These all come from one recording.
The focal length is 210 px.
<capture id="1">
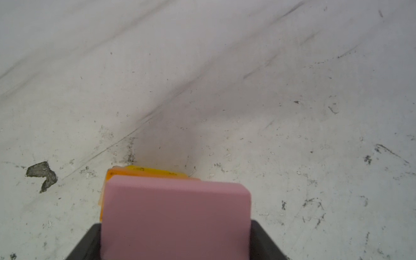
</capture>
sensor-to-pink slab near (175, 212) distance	0.09 m
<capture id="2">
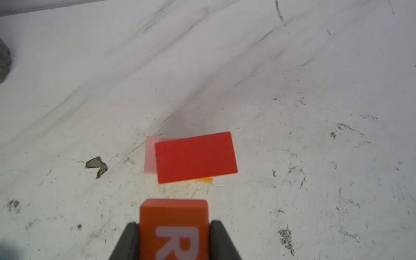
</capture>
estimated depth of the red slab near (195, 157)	0.16 m
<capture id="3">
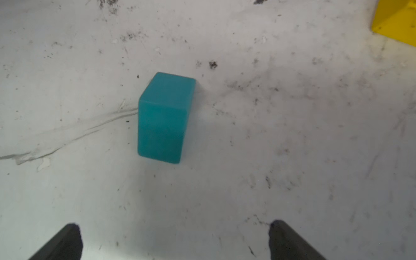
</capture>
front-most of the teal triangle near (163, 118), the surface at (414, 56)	the teal triangle near (163, 118)
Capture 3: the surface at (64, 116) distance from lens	0.14 m
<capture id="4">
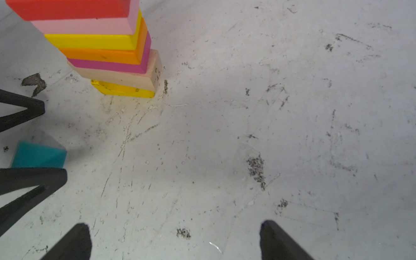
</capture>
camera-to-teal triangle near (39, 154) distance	0.19 m
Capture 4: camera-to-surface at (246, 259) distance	0.19 m
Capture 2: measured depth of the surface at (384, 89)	0.34 m
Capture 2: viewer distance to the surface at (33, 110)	0.29 m
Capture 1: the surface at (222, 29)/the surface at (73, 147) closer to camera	the surface at (73, 147)
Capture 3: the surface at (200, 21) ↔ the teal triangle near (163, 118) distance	0.08 m
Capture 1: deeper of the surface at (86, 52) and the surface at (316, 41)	the surface at (316, 41)
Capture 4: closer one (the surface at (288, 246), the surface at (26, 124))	the surface at (288, 246)
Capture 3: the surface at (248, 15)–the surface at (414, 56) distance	0.12 m
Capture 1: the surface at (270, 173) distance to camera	0.23 m
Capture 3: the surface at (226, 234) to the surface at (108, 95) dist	0.12 m
